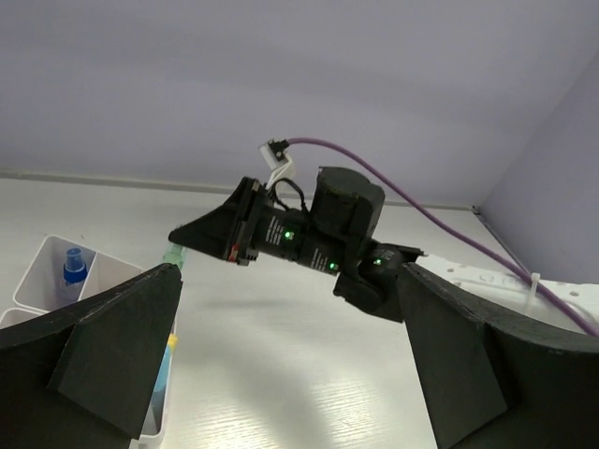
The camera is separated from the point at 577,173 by 0.81 metres.
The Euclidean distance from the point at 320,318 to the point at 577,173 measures 0.68 metres.
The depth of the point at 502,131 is 0.87 metres.
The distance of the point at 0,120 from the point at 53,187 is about 0.12 metres.
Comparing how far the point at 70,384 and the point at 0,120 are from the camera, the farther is the point at 0,120.
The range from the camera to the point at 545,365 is 0.06 metres.
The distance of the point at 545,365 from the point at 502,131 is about 0.96 metres.
